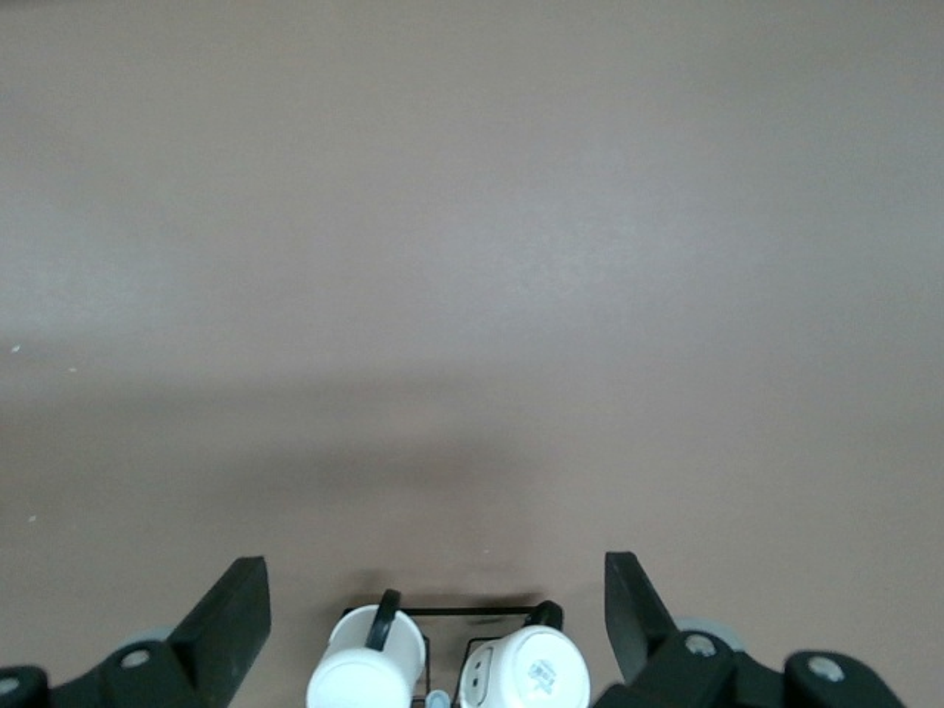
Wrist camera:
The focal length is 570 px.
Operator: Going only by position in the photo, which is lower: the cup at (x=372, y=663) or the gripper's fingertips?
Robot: the cup at (x=372, y=663)
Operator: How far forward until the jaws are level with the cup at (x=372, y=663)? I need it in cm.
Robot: 28.5 cm
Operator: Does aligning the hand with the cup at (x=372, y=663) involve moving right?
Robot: no
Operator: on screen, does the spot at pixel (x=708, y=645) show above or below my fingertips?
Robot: below
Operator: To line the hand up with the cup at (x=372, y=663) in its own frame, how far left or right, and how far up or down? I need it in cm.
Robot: left 7.3 cm; down 23.0 cm
